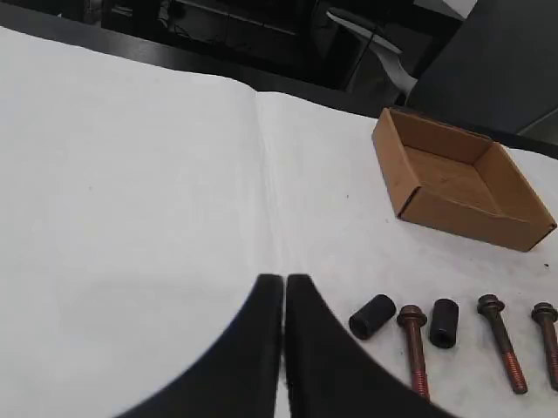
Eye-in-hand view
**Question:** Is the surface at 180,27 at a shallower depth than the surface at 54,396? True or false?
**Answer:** false

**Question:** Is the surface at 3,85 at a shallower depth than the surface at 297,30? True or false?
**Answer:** true

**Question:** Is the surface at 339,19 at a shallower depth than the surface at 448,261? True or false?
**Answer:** false

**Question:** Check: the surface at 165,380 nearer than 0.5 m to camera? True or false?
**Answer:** true

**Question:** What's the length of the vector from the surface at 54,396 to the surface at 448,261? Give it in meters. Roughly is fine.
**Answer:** 0.31 m

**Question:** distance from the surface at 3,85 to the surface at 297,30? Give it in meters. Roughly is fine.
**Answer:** 2.71 m

